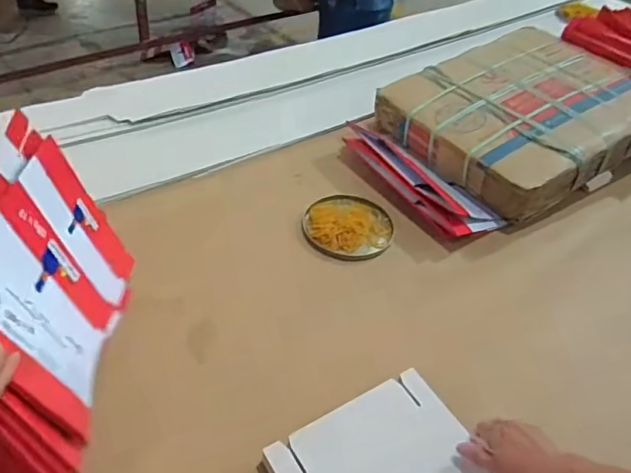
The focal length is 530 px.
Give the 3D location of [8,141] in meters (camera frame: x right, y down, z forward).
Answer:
(-0.349, -0.108, 0.604)

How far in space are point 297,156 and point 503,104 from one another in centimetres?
46.1

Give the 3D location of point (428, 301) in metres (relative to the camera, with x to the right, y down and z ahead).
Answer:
(0.289, 0.167, 1.355)

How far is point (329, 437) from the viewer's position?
2.140 feet

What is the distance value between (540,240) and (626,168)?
37.6 centimetres

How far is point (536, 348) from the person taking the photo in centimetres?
120.1

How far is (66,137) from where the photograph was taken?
1.109 meters

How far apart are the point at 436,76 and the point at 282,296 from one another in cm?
64.4

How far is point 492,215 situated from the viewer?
3.473 ft

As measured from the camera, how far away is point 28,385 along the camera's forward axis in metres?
0.566

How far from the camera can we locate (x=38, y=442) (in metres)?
0.560

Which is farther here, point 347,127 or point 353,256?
point 347,127

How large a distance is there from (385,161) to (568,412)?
26.98 inches

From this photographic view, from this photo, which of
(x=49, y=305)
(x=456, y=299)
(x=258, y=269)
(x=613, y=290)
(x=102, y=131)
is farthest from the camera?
(x=456, y=299)

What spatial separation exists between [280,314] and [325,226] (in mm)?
185

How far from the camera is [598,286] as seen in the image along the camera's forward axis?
42.32 inches

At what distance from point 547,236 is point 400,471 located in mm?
697

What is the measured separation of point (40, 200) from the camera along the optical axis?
25.25 inches

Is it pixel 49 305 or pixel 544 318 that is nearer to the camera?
pixel 49 305

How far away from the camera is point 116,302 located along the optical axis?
0.793 metres

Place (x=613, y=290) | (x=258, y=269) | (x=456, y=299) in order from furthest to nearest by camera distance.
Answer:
(x=456, y=299) → (x=613, y=290) → (x=258, y=269)

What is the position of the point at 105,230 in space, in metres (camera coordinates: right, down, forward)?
(-0.308, -0.009, 0.779)
